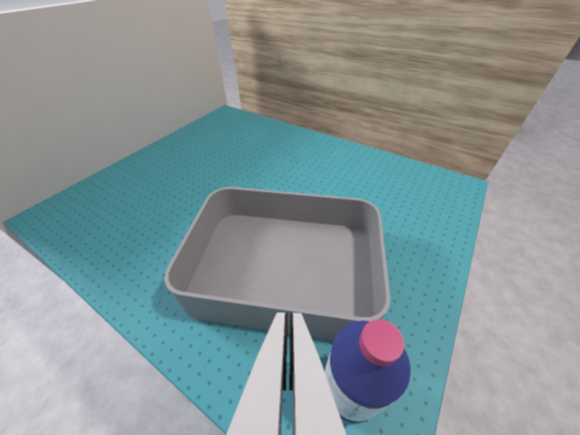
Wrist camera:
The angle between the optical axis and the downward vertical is 44°.
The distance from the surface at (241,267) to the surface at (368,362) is 0.259 m.
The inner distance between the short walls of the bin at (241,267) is 0.274 m.
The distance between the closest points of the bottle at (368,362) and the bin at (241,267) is 0.016 m.
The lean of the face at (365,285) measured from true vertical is 90°.
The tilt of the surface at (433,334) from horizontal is 0°.
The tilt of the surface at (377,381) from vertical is 34°.
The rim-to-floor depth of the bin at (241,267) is 0.065 m.
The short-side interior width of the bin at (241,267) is 0.197 m.
